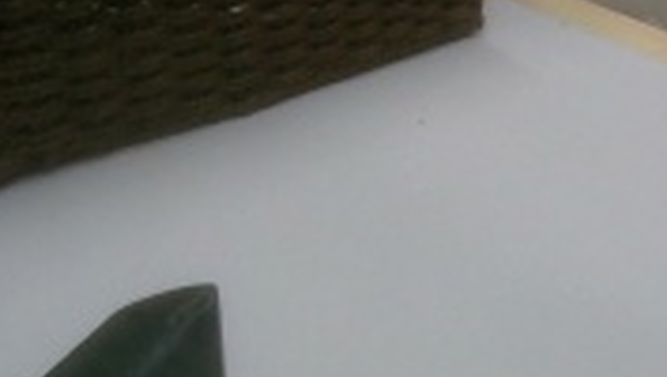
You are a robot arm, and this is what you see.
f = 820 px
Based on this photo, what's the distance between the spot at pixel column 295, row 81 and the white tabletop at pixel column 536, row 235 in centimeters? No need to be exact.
approx 17 cm
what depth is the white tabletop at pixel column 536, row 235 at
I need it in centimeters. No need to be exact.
35 cm, roughly.
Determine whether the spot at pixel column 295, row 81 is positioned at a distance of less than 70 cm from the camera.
Yes
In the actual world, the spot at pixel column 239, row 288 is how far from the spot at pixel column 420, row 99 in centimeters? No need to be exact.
Around 18 cm.
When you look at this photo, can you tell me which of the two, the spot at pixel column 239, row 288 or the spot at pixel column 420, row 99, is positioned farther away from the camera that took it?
I think the spot at pixel column 420, row 99.
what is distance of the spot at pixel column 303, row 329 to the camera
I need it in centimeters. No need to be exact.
Its depth is about 30 cm.
